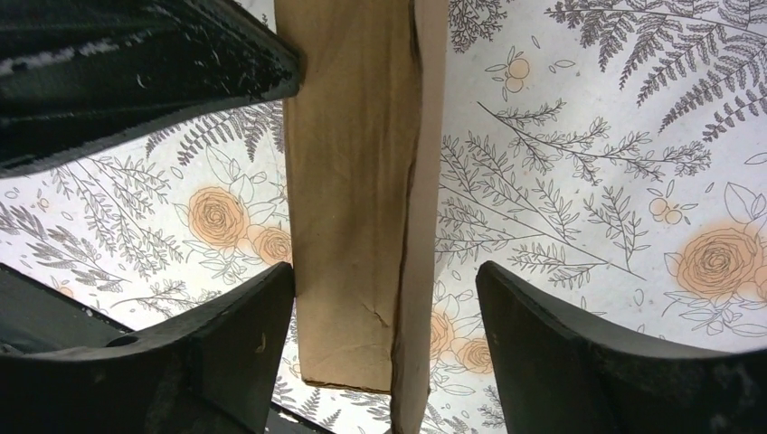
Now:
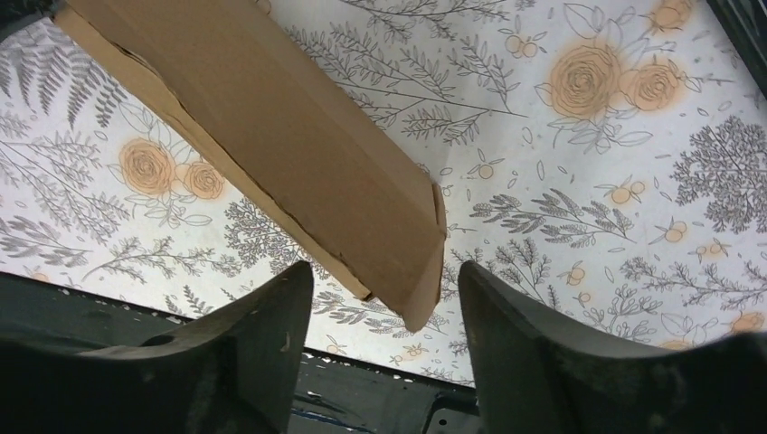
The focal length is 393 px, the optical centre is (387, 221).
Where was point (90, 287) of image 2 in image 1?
[118, 315]
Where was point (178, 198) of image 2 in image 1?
[242, 257]
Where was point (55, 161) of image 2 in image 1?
[118, 184]
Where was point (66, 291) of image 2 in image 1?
[90, 312]
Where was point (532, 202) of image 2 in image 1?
hidden
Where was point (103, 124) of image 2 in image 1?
[183, 162]
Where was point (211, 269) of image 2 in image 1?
hidden
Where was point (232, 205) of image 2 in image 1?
hidden
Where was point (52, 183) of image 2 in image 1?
[109, 204]
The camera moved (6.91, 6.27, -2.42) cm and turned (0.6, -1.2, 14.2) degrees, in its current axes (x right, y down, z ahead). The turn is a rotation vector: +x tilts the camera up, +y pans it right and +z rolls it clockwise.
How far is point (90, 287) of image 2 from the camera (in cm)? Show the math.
Same point in image 1: (118, 315)
Lens distortion: small
With the camera's turn undone = (118, 315) rotated by (-0.6, 1.2, -14.2) degrees = (160, 380)
Parallax in y = 380 − 287 = 93 px
Pixels from centre = 380 − 221 = 159 px
Depth = (focal length × move down − pixels from centre × move ahead) / parallax = (393 × 6.27 − 159 × (-2.42)) / 93 = (2464.11 − (-384.78)) / 93 = 2848.89 / 93 = 30.6 cm
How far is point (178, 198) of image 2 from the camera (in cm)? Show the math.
Same point in image 1: (242, 257)
Lens distortion: small
With the camera's turn undone = (242, 257) rotated by (-0.6, 1.2, -14.2) degrees = (265, 294)
Parallax in y = 294 − 198 = 96 px
Pixels from centre = 294 − 221 = 73 px
Depth = (focal length × move down − pixels from centre × move ahead) / parallax = (393 × 6.27 − 73 × (-2.42)) / 96 = (2464.11 − (-176.66)) / 96 = 2640.77 / 96 = 27.5 cm
